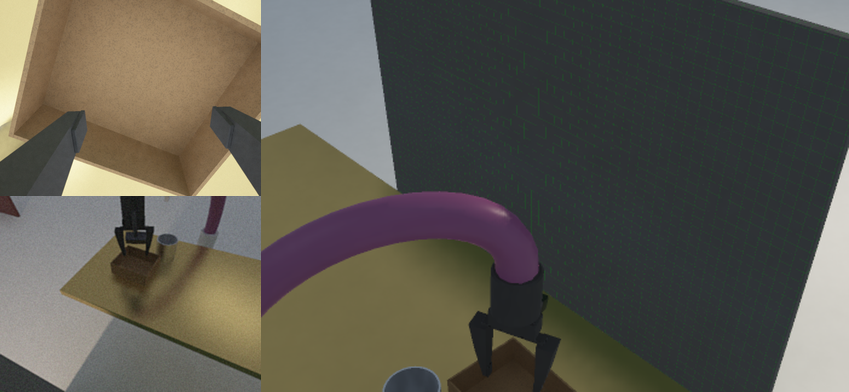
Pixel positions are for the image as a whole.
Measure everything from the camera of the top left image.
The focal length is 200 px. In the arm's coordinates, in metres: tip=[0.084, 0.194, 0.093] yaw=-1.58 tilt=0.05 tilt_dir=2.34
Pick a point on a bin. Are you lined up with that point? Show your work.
Bin: at (141, 83)
Spot straight below the gripper: (144, 81)
Offset right in the picture ≈ -0.003 m
Offset up in the picture ≈ -0.003 m
Picture right, in the arm's axes = (cos(yaw), sin(yaw)) = (cos(-1.58), sin(-1.58)) = (-0.009, -1.000)
Picture up, in the arm's axes = (-sin(yaw), cos(yaw)) = (1.000, -0.009)
Move = offset right * picture right + offset up * picture up = -0.003 * (-0.009, -1.000) + (-0.003) * (1.000, -0.009) = (-0.003, 0.003) m
New position = tip + move = (0.084, 0.194) + (-0.003, 0.003) = (0.081, 0.197) m
Distance to move = sqrt((-0.003)^2 + 0.003^2) = 0.004 m
Lined up (within 0.02 m)? 0.004 < 0.02, so yes
